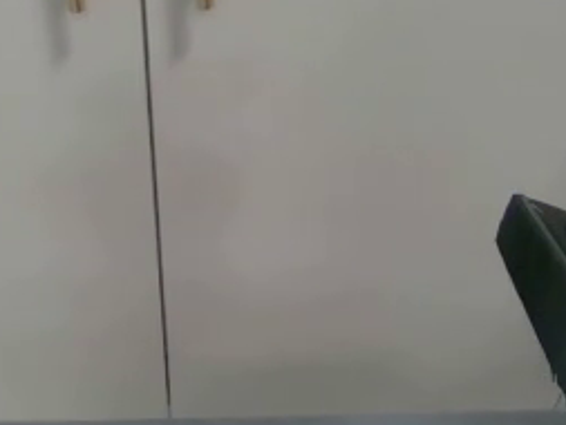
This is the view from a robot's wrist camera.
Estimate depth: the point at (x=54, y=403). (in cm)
71.2 centimetres from the camera.

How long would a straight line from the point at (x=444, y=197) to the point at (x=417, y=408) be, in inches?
Around 10.7 inches.

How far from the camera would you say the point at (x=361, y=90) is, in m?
Close to 0.547 metres.

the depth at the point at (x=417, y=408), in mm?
It's 782 millimetres away.

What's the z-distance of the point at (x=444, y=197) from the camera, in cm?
Close to 61.9 centimetres.

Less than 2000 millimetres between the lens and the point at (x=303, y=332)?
Yes

